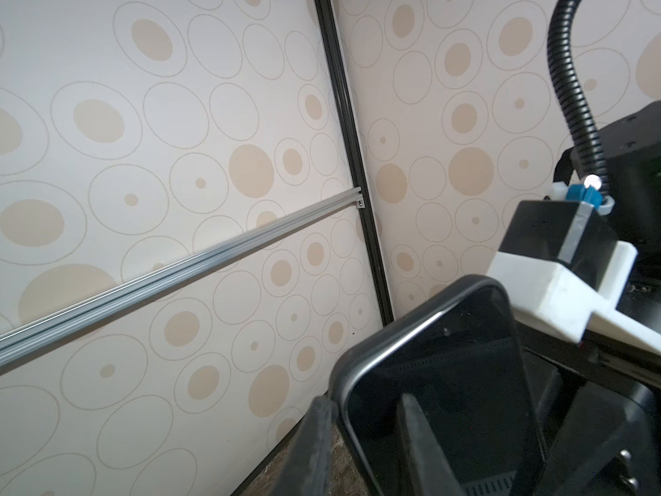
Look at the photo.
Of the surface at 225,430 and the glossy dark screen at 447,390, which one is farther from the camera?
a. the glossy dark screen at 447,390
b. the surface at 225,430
b. the surface at 225,430
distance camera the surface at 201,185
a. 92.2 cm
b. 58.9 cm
b. 58.9 cm
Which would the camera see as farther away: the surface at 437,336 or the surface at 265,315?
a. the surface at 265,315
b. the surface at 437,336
a. the surface at 265,315
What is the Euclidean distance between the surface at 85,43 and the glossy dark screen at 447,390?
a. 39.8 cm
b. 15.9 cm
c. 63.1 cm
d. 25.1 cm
c. 63.1 cm
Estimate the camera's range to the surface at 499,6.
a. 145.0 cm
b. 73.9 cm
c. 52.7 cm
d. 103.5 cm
c. 52.7 cm
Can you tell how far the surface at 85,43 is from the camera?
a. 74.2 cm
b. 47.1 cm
b. 47.1 cm
